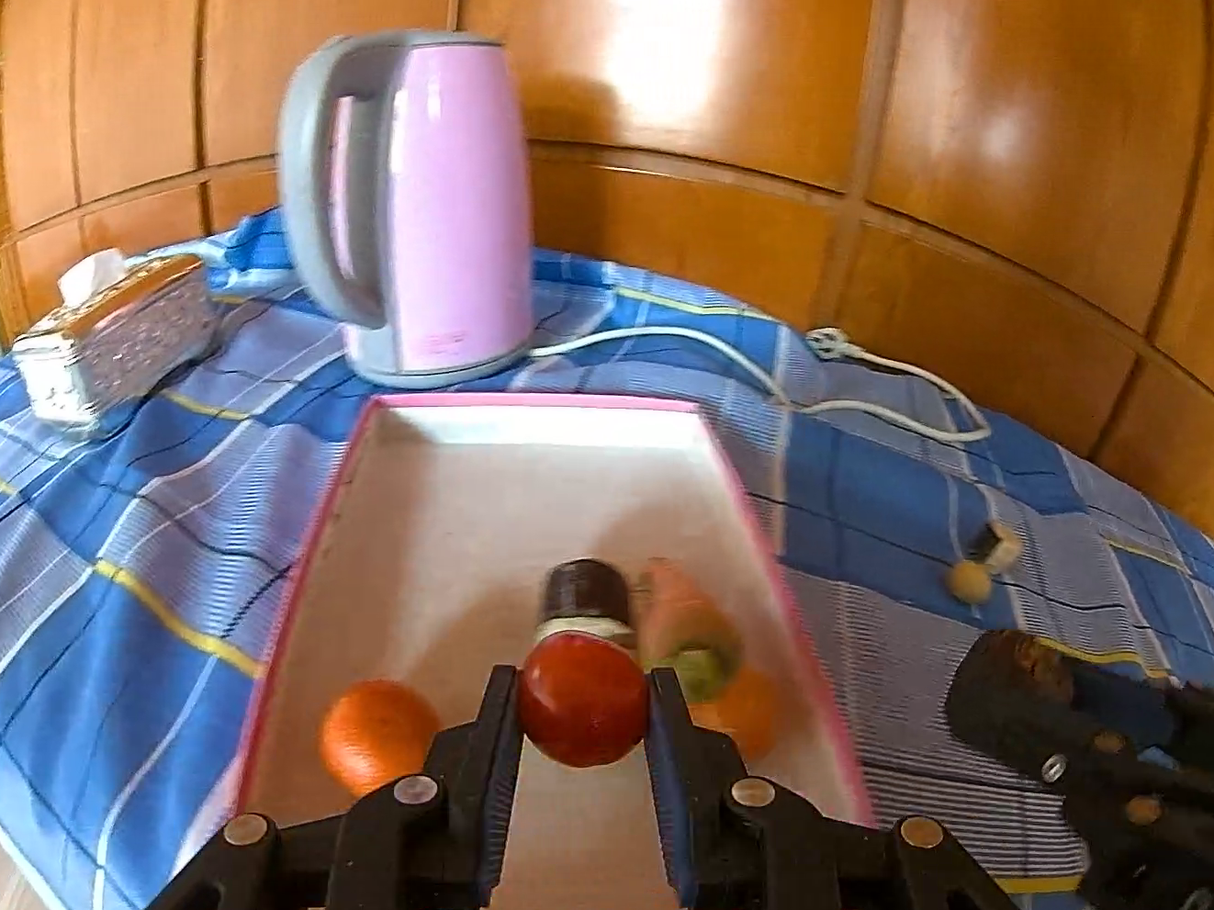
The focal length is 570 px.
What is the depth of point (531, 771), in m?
0.179
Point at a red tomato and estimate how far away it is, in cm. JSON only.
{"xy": [582, 700], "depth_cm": 10.7}
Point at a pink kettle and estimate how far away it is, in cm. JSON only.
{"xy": [403, 165], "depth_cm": 26.7}
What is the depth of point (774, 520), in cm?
30.1
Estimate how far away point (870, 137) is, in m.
0.359
